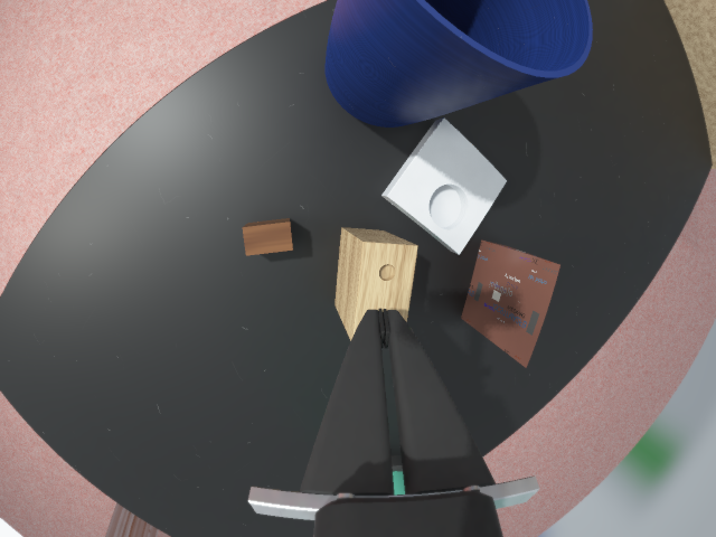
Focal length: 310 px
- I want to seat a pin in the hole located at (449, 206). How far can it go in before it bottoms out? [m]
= 0.013
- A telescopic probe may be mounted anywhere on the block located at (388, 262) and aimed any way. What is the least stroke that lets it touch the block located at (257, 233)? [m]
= 0.039
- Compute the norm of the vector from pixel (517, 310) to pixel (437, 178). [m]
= 0.123
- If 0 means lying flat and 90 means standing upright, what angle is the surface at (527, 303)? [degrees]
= 90
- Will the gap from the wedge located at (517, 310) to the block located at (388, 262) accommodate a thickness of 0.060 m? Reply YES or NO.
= YES
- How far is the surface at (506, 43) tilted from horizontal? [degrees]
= 89
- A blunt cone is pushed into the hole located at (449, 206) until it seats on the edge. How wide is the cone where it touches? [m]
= 0.038
